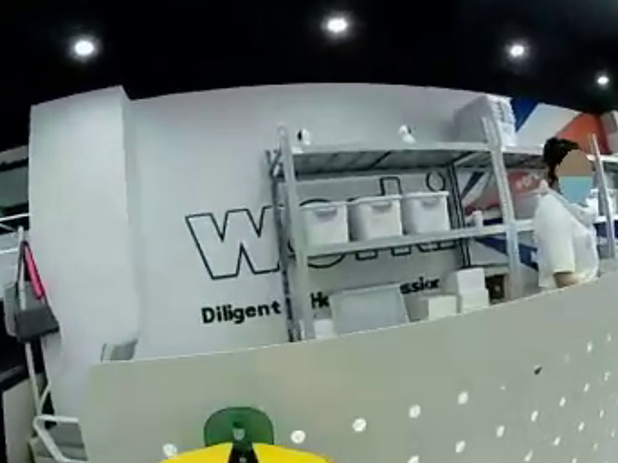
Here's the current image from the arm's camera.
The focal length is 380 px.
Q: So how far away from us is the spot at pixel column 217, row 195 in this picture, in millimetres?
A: Approximately 2567 mm.
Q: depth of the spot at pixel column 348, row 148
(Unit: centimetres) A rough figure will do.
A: About 219 cm.
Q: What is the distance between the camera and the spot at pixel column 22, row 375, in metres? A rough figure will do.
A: I'd say 1.67 m.
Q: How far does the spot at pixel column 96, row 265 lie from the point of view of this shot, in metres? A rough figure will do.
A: Roughly 2.07 m from the viewpoint.
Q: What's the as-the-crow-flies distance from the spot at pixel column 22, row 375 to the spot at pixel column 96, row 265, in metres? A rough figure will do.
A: roughly 0.85 m
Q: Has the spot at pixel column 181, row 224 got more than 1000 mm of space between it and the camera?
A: yep
